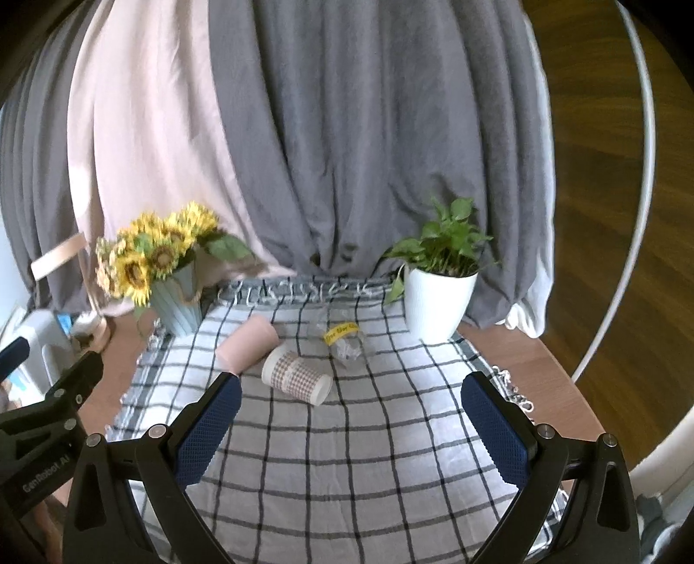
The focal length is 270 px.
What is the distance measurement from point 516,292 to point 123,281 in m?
0.790

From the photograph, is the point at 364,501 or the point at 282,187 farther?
the point at 282,187

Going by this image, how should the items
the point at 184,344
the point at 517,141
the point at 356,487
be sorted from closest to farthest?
the point at 356,487 → the point at 517,141 → the point at 184,344

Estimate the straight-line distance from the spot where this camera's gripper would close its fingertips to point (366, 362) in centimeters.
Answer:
36.0

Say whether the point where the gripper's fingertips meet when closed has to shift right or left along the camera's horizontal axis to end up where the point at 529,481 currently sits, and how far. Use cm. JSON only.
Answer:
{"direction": "right", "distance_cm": 4.4}

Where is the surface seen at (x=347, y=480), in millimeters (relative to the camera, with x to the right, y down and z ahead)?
(-4, 237, 288)

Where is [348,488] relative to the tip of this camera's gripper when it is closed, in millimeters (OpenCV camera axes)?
(-3, 207, 149)

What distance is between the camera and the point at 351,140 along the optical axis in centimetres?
44.9

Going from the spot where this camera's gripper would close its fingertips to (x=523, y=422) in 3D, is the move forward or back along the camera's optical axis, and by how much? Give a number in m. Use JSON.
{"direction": "back", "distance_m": 0.064}

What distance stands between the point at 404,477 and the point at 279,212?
1.758 feet

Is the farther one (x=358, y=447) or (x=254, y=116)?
(x=254, y=116)

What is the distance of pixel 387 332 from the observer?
1.804 ft

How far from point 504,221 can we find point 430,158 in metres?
0.193

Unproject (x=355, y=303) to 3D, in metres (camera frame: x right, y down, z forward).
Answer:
(0.013, 0.015, 0.638)

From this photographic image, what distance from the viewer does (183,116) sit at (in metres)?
0.383

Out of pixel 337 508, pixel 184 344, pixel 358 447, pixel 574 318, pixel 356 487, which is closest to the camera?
pixel 337 508

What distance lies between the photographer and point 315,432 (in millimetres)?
352

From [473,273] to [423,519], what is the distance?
0.404m

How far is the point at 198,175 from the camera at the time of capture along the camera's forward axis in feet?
1.536

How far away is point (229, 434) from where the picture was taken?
13.22 inches

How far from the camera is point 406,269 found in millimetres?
481

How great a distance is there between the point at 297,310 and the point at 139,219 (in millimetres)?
419

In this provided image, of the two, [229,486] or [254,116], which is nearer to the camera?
[229,486]

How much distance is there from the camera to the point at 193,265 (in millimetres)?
487

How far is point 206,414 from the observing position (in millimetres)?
75

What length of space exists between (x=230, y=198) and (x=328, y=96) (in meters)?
0.320

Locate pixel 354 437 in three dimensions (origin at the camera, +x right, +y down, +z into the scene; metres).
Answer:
(0.006, 0.201, 0.347)
